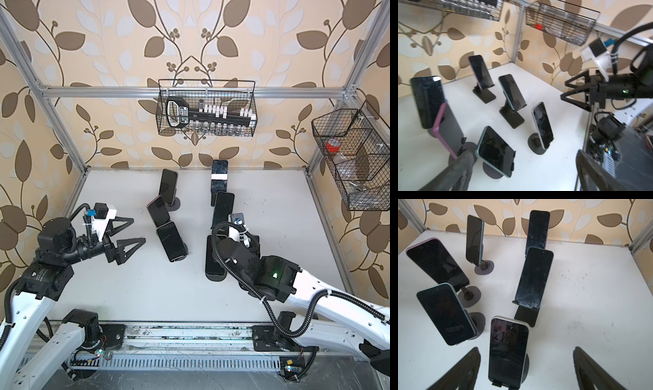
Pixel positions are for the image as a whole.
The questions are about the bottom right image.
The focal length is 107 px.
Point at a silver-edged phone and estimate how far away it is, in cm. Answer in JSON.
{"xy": [508, 351], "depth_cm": 20.1}
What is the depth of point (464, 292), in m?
0.397
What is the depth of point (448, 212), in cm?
56.4
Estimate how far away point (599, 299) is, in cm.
38.5
